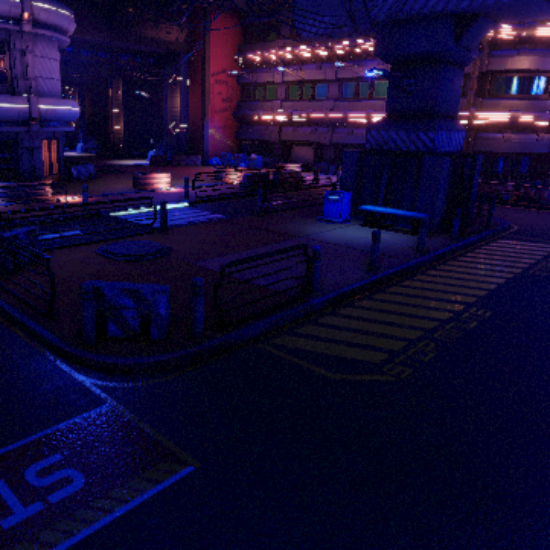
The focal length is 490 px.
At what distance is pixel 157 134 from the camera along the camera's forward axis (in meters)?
44.6

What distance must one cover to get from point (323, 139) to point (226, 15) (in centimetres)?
1360

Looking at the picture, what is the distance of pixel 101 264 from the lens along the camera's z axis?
12.4 meters

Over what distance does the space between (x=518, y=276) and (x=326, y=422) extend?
980 centimetres

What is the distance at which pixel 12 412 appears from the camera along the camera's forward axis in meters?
6.32

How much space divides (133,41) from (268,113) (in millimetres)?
12066

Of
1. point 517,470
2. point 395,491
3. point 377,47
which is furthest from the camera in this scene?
point 377,47

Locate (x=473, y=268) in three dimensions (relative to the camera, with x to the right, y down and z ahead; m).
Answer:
(5.57, -0.21, 14.85)

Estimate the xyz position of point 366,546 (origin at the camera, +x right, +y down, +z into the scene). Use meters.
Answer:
(0.84, 2.59, 4.91)

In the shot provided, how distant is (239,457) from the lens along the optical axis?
593 centimetres

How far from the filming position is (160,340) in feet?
27.4

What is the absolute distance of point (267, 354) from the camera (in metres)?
8.62

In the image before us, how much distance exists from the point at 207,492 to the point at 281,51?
38.8 metres

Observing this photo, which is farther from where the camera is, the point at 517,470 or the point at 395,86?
the point at 395,86

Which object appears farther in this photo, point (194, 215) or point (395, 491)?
point (194, 215)

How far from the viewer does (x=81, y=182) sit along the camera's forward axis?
28.1m

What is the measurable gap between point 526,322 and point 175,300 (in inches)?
291

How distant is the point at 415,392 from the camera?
780 cm

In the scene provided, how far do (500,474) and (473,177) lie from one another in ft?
54.4

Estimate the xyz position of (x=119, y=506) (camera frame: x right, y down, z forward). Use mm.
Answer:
(-1642, 2411, 4990)

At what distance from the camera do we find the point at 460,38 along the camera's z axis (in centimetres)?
1775

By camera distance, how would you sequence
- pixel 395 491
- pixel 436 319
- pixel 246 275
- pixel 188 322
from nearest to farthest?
pixel 395 491 < pixel 188 322 < pixel 436 319 < pixel 246 275

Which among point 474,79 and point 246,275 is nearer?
point 246,275
